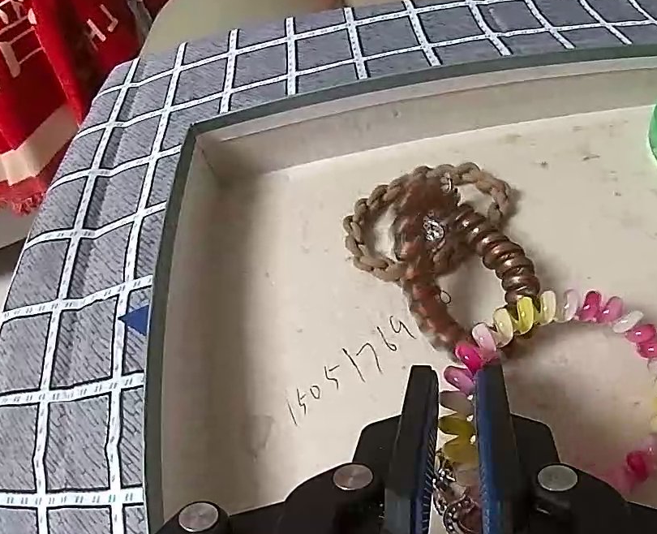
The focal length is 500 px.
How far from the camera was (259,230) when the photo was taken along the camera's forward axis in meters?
0.195

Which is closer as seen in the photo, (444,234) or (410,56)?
(444,234)

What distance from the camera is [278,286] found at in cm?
17.7

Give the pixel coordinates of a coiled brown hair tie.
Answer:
(453, 257)

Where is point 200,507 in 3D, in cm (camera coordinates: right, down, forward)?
(-2.3, 3.8, 7.4)

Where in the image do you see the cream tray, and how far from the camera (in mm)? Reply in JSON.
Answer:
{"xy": [259, 217], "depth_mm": 200}

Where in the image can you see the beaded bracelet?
(583, 387)

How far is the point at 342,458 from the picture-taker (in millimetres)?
136

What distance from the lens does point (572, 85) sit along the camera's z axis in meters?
0.186

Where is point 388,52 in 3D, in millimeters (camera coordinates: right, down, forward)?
(30, -123, 267)

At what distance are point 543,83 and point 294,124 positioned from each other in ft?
0.346

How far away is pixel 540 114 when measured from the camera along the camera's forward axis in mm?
197

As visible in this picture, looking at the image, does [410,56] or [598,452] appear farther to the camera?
[410,56]

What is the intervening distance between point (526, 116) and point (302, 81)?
12.7 cm

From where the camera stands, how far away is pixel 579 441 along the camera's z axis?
120 mm

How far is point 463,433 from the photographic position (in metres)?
0.120

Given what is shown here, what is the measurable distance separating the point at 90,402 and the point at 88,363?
0.017 m

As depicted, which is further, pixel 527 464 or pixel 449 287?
pixel 449 287

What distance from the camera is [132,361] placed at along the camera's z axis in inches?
7.10

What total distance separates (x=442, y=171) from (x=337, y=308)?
0.064 meters
